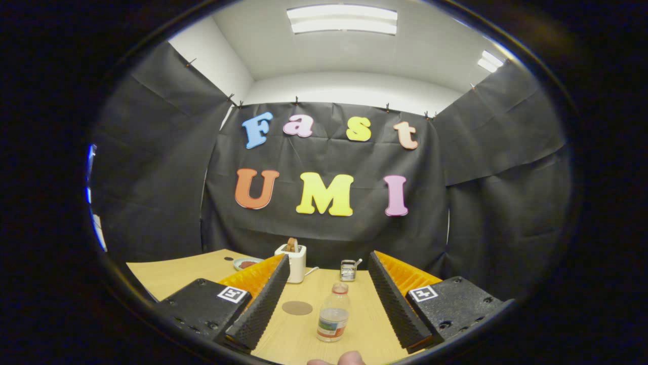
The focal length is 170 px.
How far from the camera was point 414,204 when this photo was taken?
99.3 cm

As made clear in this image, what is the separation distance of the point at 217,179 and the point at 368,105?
151.2 cm

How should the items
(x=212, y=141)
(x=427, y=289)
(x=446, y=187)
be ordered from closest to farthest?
(x=427, y=289)
(x=446, y=187)
(x=212, y=141)

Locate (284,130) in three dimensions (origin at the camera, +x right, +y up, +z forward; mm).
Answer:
(-365, 551, 1246)

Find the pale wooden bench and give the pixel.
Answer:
[171,276]

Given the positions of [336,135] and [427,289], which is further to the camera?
[336,135]

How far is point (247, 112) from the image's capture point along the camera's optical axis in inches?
53.85

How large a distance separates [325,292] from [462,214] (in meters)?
0.967

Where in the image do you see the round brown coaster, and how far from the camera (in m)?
(297, 307), 0.409 m

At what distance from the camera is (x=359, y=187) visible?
105.4 cm

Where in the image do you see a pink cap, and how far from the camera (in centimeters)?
[340,288], 25.8 centimeters

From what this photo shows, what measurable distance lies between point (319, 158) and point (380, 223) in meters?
0.640

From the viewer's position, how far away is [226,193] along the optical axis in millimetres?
1076

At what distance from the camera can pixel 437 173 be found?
1.028 m

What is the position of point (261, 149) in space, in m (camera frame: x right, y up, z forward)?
(-0.525, 0.351, 1.196)

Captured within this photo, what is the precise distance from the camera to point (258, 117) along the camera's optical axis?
1323 mm

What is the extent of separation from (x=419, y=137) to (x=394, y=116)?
0.320m

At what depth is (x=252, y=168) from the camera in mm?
1141

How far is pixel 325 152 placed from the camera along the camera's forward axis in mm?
1159

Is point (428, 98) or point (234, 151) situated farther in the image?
point (428, 98)
